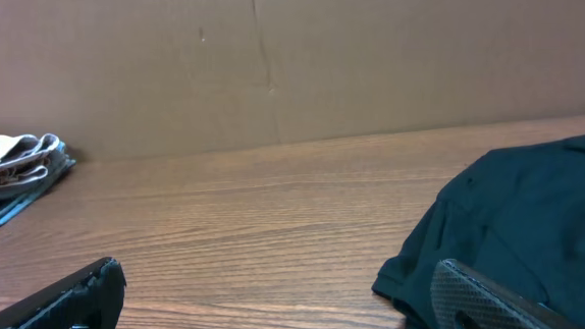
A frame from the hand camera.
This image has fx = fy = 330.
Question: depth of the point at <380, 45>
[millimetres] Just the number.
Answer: 540

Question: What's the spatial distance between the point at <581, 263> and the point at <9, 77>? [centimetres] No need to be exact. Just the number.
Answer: 91

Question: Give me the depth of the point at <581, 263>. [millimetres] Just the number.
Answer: 267

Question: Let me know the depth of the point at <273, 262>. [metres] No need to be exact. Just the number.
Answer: 0.37

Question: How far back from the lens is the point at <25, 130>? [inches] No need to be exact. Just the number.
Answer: 27

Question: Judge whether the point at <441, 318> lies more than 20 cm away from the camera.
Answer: No.

